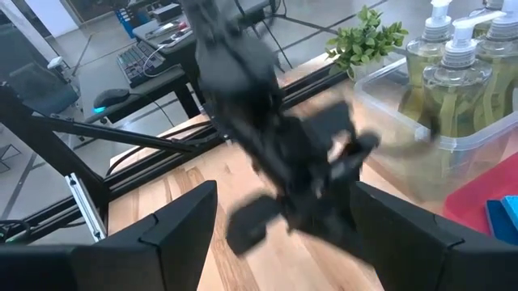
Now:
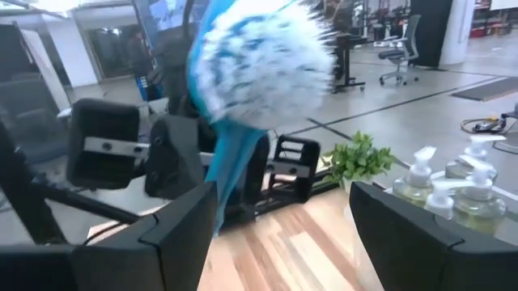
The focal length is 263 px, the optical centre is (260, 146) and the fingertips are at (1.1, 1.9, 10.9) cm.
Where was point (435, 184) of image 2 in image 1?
[456, 26]
